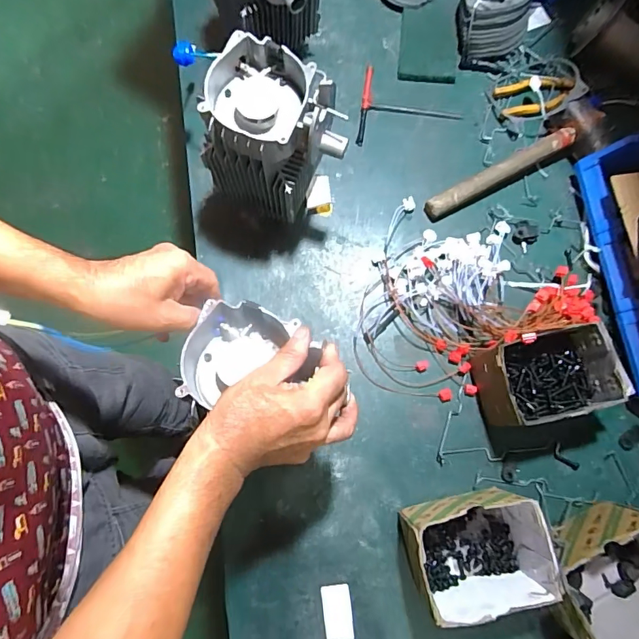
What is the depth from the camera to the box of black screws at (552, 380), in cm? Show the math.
Opposite edges: (478, 398), (620, 360)
Real size across the line of sight ≈ 18.7 cm
Size in the image = √((620 − 478)² + (398 − 360)²) = 147 px
Focal length ≈ 440 px
Depth = focal length × real size / size in the image = 440 × 18.7 / 147 = 56.0 cm
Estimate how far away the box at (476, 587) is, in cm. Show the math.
Opposite edges: (411, 573), (551, 537)
Real size across the line of sight ≈ 17.2 cm
Size in the image = √((551 − 411)² + (573 − 537)²) = 145 px
Depth = focal length × real size / size in the image = 440 × 17.2 / 145 = 52.2 cm
